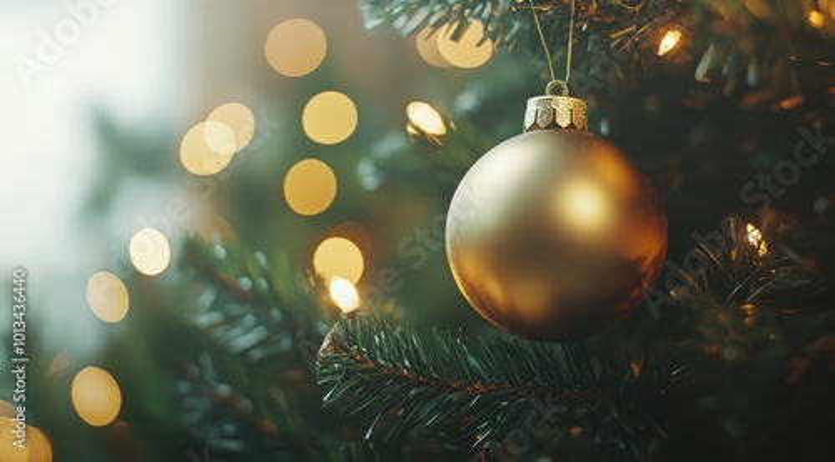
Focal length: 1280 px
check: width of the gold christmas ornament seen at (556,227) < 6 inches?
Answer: yes
